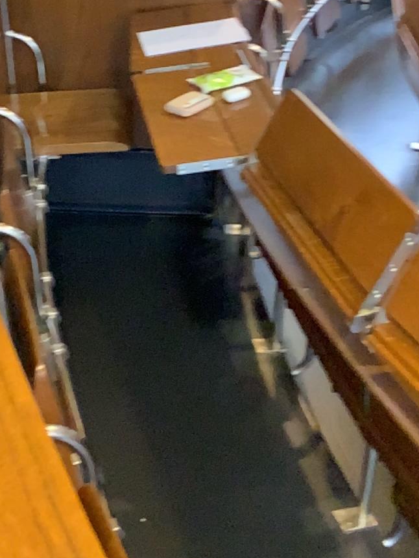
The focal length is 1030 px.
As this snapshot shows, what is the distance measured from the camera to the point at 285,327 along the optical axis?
2.99m

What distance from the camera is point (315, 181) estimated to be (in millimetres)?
1970

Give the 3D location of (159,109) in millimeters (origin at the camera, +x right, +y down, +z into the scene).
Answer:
(-119, -410, 2467)

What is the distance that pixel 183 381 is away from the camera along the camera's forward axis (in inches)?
110

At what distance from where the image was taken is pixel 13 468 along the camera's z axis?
3.32ft

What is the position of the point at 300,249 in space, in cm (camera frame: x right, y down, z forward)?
(17, -6, 200)

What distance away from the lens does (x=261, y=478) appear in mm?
2498

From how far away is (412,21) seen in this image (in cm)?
357

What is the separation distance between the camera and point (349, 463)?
2.69 meters

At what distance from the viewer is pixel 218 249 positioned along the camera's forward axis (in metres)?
3.34

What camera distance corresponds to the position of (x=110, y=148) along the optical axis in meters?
3.22
